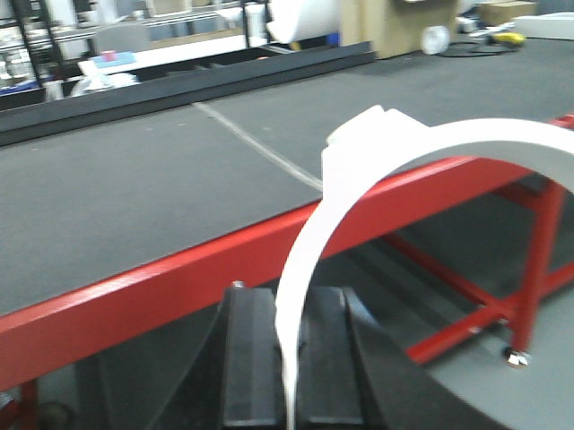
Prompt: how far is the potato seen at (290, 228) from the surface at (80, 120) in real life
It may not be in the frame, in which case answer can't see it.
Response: can't see it

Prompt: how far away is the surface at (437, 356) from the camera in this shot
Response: approximately 1.4m

